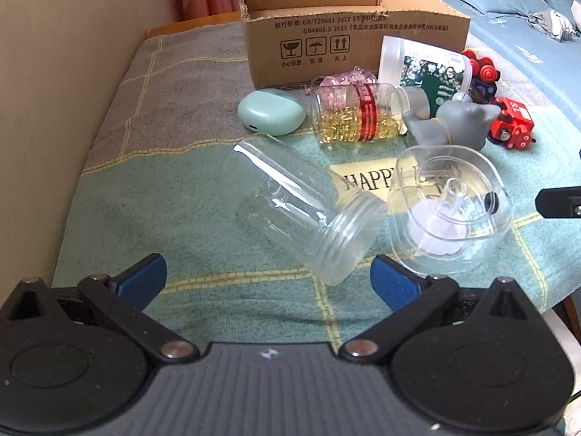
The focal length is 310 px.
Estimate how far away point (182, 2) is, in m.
0.791
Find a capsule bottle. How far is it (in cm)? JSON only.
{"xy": [361, 110], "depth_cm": 21.8}
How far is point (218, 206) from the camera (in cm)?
21.6
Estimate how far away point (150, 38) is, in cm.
47.0
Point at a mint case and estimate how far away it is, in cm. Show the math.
Location: (270, 110)
Endpoints: (238, 105), (305, 119)
Size in the image = √((305 - 238)² + (119 - 105)²) = 68 px
Actual size ≈ 5.9 cm
Depth = focal length · actual size / size in the image = 310 · 5.9 / 68 = 26.9 cm
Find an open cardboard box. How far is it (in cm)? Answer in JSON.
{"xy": [352, 26], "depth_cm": 26.3}
